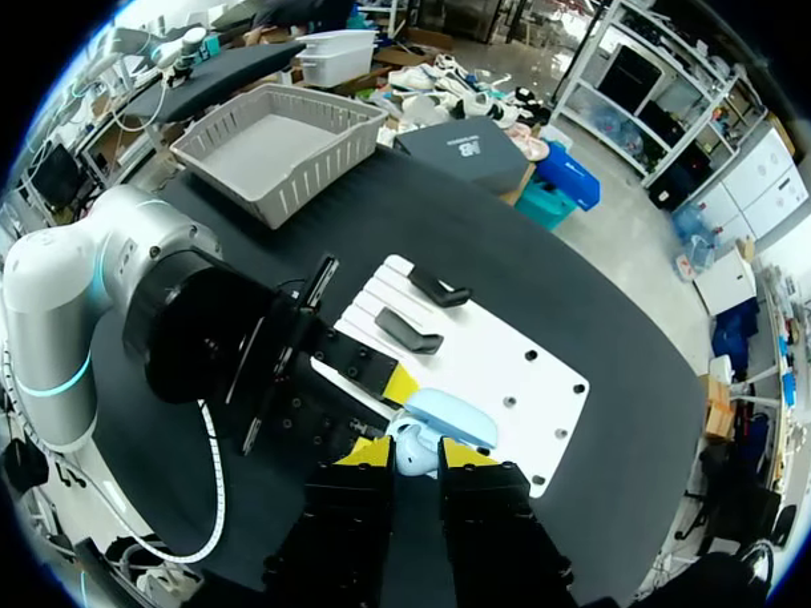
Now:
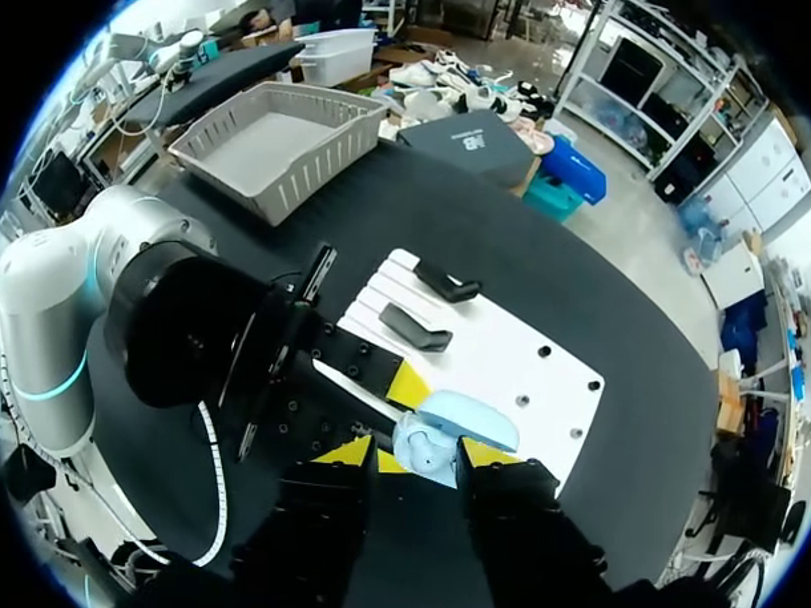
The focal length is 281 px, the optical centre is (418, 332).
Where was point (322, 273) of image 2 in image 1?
[325, 281]
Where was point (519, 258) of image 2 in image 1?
[509, 266]
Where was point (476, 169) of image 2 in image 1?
[471, 176]
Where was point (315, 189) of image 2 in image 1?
[314, 194]
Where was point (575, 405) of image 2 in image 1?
[560, 406]
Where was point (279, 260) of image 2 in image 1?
[279, 263]
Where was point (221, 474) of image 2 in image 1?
[220, 468]
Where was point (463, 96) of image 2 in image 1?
[460, 102]
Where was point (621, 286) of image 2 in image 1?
[608, 293]
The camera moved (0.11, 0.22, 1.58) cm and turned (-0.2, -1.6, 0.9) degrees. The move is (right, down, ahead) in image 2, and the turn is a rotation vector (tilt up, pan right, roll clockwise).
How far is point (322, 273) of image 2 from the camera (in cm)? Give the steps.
Same point in image 1: (325, 281)
Lens distortion: small
With the camera's turn undone = (325, 281) rotated by (0.2, 1.6, -0.9) degrees = (333, 282)
Disparity in x = 333 - 322 = 11 px
Pixels from centre = 333 - 418 = -85 px
Depth = (focal length * move right - pixels from centre * move ahead) / disparity = (281 * 0.11 - (-85) * 1.58) / 11 = (30.91 - (-134.3)) / 11 = 165.21 / 11 = 15.0 cm
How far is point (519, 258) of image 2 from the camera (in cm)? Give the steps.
Same point in image 1: (509, 266)
Lens distortion: small
With the camera's turn undone = (509, 266) rotated by (0.2, 1.6, -0.9) degrees = (517, 263)
Disparity in y = 263 - 258 = 5 px, too small to triangulate
Depth ≈ 33.0 cm
